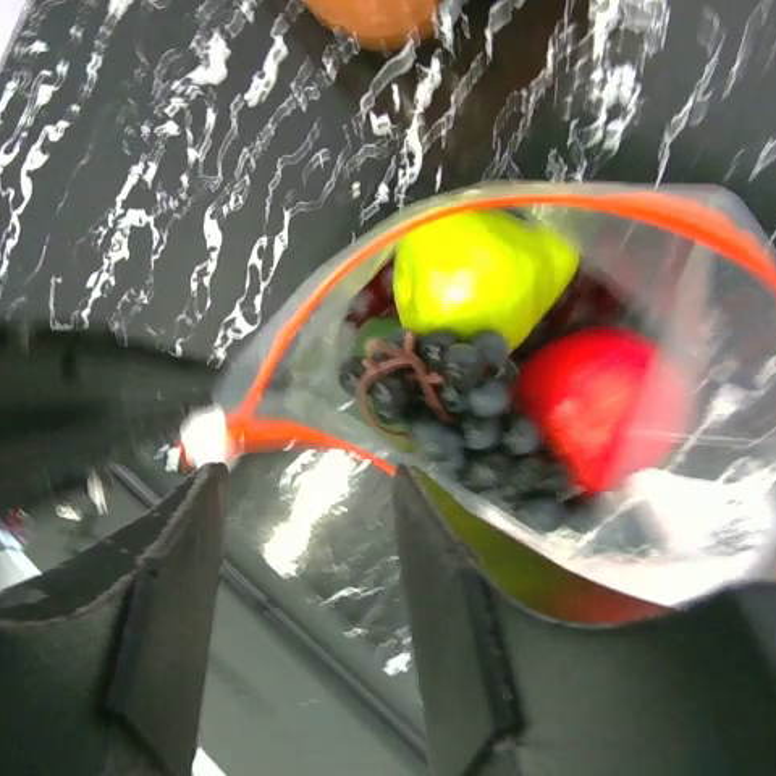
yellow-green fruit pixel ... (479,274)
